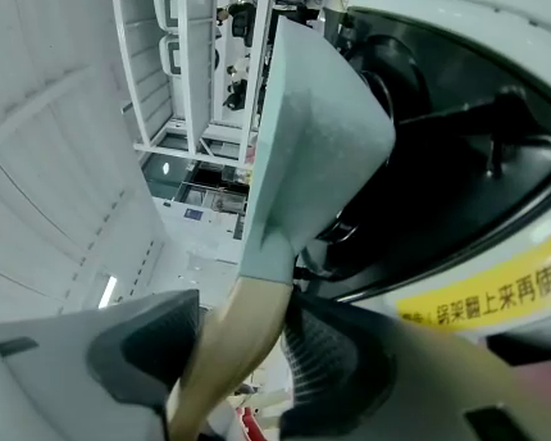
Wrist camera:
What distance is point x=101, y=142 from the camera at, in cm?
181 centimeters
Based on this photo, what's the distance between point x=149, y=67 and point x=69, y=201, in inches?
72 inches
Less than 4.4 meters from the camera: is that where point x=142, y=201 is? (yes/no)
yes
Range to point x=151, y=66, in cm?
106 centimeters
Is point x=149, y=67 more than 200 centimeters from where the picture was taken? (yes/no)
no
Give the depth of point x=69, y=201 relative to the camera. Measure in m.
1.50 meters
